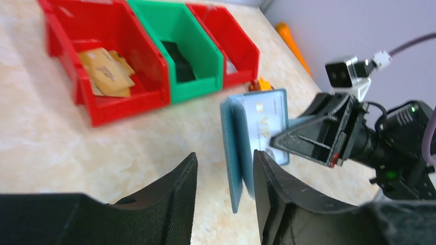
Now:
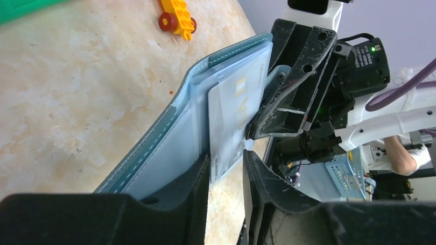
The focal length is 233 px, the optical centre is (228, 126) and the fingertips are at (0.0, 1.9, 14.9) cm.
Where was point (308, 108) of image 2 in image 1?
[333, 146]
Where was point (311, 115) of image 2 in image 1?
[341, 153]
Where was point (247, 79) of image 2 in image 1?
[264, 105]
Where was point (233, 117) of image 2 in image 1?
[256, 124]
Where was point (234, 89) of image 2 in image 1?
[255, 107]
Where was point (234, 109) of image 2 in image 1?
[256, 120]
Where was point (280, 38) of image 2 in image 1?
[316, 101]
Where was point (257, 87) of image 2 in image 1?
[274, 113]
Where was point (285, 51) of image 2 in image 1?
[318, 108]
